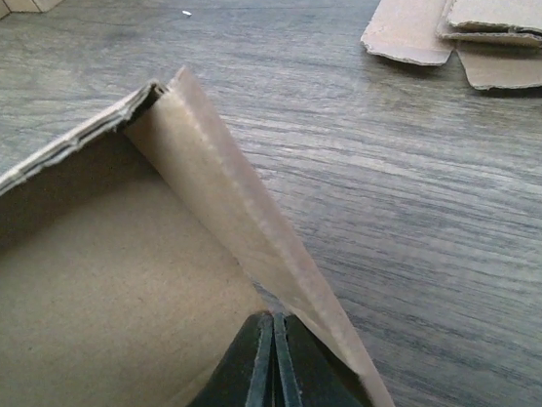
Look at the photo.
**Question:** Relative to the camera, is the point at (533, 370) farther off than the point at (276, 227)?
[A] Yes
[B] No
**Answer:** [A]

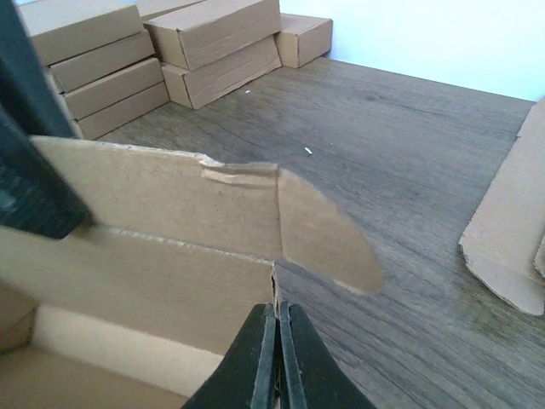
**Question:** Relative to the camera, is the point at (174, 76) farther off than the point at (216, 193)?
[A] No
[B] Yes
**Answer:** [B]

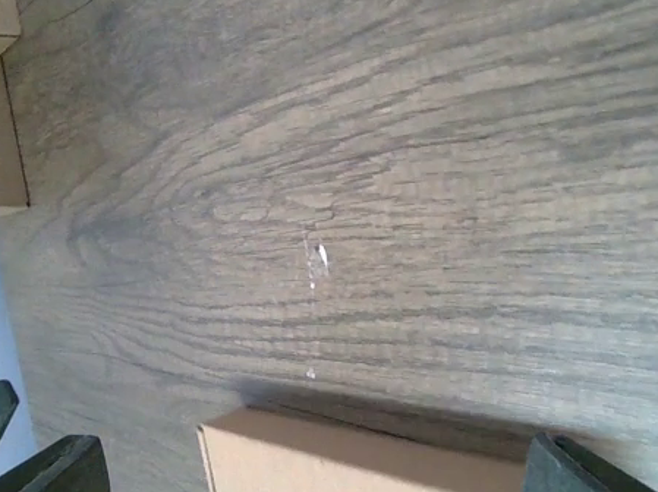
**Question:** Relative to the camera, is the point at (544, 98) farther off than the point at (101, 331)?
[A] Yes
[B] No
**Answer:** [B]

